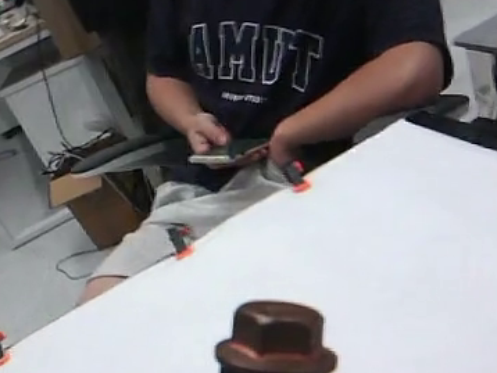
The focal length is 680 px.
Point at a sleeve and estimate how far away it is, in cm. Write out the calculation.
Location: (403, 6)
Endpoints: (365, 27), (443, 27)
Apparent size = 443 - 365 = 78 px
Real size ~ 10.3 cm
Depth = focal length * real size / apparent size = 680 * 10.3 / 78 = 89.8 cm
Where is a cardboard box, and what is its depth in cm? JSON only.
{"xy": [107, 217], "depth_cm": 228.4}
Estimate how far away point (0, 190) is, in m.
3.191
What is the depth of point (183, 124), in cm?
104.0
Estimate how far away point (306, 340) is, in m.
0.109
